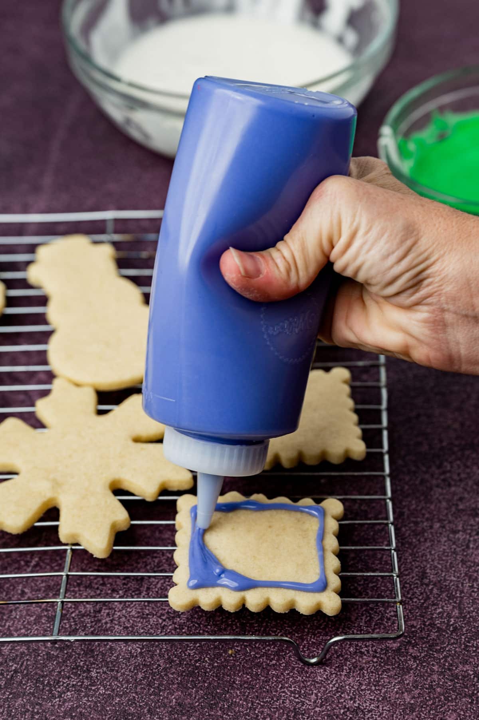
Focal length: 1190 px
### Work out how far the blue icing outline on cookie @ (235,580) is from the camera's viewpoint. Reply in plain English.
Seen from the camera, the blue icing outline on cookie @ (235,580) lies at a depth of 50.2cm.

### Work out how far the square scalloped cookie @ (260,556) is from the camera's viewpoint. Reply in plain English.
Seen from the camera, the square scalloped cookie @ (260,556) lies at a depth of 51.4cm.

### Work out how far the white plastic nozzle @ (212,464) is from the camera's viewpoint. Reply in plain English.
Seen from the camera, the white plastic nozzle @ (212,464) lies at a depth of 47.9cm.

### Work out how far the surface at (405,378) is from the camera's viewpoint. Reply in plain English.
Seen from the camera, the surface at (405,378) lies at a depth of 62.5cm.

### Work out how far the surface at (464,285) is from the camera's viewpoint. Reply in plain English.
Seen from the camera, the surface at (464,285) lies at a depth of 49.3cm.

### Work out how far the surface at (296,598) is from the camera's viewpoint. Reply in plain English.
Seen from the camera, the surface at (296,598) lies at a depth of 49.8cm.

